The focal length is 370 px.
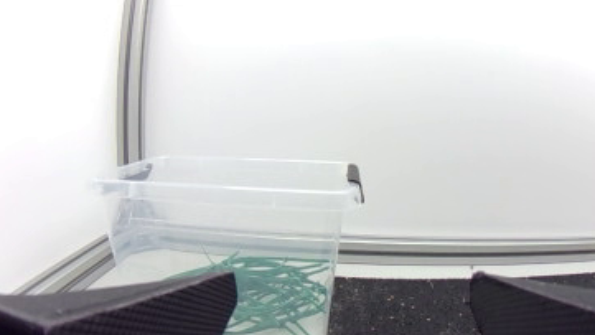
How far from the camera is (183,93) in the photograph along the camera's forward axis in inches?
25.16

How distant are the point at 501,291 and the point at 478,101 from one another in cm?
57.1

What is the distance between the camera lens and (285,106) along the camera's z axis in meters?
0.62

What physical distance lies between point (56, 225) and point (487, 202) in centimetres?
69.7

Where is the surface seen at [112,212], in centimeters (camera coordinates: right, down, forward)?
(-19.7, 4.4, 36.0)

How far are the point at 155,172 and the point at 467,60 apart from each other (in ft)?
1.70

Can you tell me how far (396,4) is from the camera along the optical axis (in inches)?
22.28

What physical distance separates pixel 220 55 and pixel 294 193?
40.1 centimetres

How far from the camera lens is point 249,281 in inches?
13.80

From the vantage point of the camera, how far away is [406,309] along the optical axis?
415 millimetres

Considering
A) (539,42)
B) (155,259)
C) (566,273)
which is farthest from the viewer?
(539,42)

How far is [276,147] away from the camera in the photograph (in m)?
0.63

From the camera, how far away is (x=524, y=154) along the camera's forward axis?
0.57 meters

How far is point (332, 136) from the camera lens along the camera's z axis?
61.5 cm

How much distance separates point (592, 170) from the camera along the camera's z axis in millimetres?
553

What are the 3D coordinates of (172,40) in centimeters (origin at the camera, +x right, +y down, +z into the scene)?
(-23.2, -22.9, 62.8)

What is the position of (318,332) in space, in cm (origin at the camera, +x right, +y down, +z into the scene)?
(1.9, 17.1, 36.2)

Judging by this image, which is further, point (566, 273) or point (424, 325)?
point (566, 273)

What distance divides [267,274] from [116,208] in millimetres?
172

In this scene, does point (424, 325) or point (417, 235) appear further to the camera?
point (417, 235)

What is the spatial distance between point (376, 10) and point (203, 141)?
0.37 meters

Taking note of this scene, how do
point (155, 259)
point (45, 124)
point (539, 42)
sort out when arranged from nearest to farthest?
point (155, 259), point (45, 124), point (539, 42)

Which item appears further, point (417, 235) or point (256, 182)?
point (417, 235)
